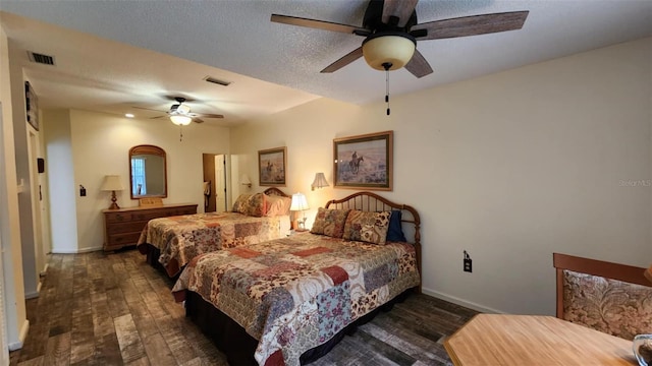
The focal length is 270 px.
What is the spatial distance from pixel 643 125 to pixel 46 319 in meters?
5.34

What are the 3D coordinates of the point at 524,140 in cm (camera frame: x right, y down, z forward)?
(180, -38, 245)

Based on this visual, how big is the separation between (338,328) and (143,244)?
3.69m

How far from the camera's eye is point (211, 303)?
2.22m

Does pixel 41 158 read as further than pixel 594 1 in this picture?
Yes

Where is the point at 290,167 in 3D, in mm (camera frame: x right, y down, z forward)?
(-631, -283, 4832)

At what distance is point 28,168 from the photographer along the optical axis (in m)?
2.93

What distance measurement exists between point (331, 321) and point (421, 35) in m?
2.05

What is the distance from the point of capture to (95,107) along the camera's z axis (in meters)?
4.57

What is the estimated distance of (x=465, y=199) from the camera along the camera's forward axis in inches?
111

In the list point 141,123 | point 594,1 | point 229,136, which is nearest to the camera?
point 594,1

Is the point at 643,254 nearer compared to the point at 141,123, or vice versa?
the point at 643,254

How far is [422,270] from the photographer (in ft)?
10.4

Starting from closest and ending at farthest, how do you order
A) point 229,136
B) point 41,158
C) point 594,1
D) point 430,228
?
point 594,1 < point 430,228 < point 41,158 < point 229,136

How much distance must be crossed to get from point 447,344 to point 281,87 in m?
3.43

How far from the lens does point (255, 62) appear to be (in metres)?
2.30

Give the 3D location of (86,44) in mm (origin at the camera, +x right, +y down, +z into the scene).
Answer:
(-2110, -1223, 2369)

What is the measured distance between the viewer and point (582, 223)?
7.23ft

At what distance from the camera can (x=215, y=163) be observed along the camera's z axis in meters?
7.36

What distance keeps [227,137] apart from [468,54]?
577 centimetres

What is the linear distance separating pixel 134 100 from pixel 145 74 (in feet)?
4.36

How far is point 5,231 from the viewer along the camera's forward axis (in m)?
2.06

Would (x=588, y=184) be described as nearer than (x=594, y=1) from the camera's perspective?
No
